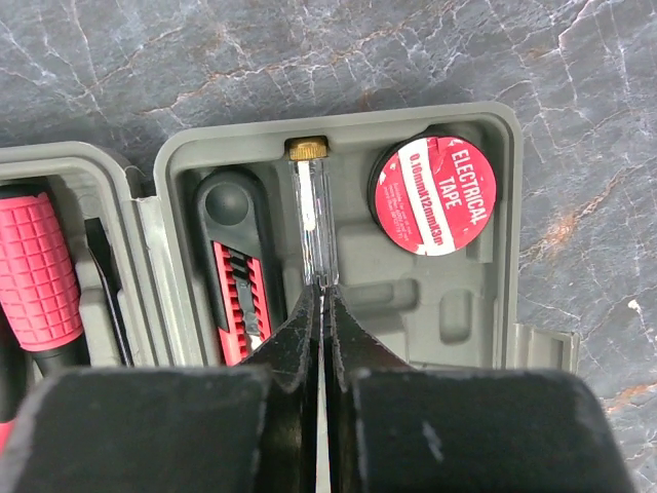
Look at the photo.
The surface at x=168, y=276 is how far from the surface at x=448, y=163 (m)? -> Roughly 0.101 meters.
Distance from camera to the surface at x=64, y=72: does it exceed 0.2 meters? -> Nope
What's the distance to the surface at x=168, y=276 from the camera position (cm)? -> Roughly 13.5 centimeters.
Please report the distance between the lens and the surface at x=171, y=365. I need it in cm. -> Close to 14.5 centimeters.
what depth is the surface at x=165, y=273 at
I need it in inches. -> The depth is 5.3 inches.
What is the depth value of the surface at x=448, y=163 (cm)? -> 13.4 centimeters.
